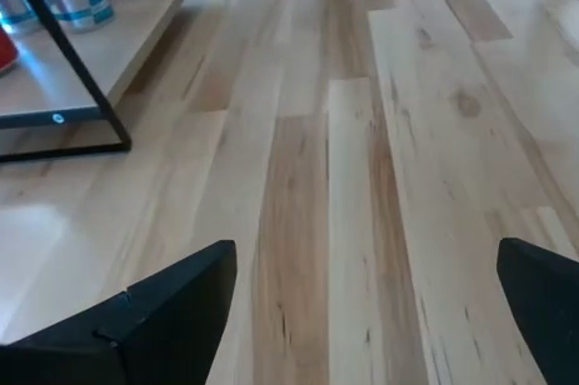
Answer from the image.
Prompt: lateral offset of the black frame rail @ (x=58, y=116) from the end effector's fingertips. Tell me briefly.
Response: 21.3 cm to the left, approximately.

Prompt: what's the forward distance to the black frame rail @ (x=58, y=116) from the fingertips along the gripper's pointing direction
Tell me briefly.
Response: 19.7 cm from the fingertips.

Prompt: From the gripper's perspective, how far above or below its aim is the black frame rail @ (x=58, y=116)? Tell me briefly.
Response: Go 0.4 cm up.

